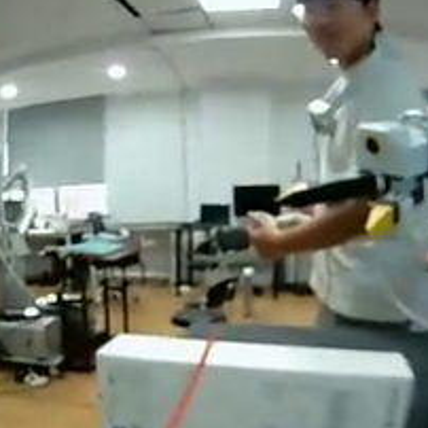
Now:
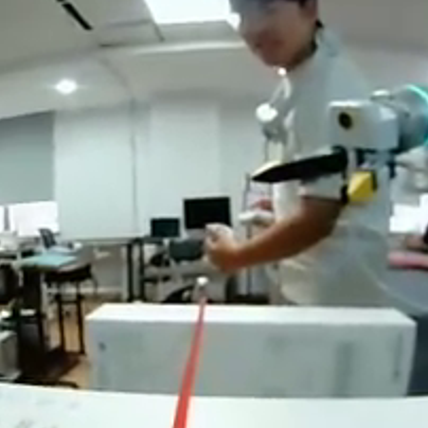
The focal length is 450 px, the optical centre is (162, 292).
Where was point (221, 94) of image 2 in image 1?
[272, 81]
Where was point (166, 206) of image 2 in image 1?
[216, 191]
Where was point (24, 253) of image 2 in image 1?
[73, 236]
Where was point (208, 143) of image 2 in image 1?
[259, 129]
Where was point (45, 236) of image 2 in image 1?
[94, 220]
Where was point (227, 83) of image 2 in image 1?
[279, 70]
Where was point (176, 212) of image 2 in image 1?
[226, 199]
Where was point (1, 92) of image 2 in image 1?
[50, 76]
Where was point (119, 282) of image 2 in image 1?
[167, 267]
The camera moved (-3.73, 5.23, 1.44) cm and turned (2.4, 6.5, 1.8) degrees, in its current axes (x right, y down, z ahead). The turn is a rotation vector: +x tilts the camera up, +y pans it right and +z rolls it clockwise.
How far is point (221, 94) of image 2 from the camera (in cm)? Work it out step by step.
Match in image 1: (272, 81)
Lens distortion: too large to triangulate
Depth: about 492.3 cm
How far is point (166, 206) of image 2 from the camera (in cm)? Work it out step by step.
Match in image 1: (216, 191)
Lens distortion: small
Corrected for the turn = (216, 191) rotated by (-2.4, -6.5, -1.8) degrees = (162, 210)
Disparity in x = 162 - 166 = -4 px, too small to triangulate
Depth: about 532.0 cm
